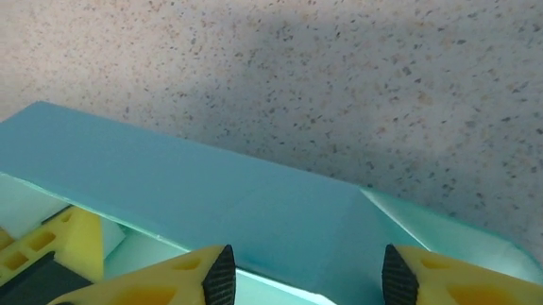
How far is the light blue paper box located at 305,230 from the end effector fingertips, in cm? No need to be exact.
Roughly 1 cm
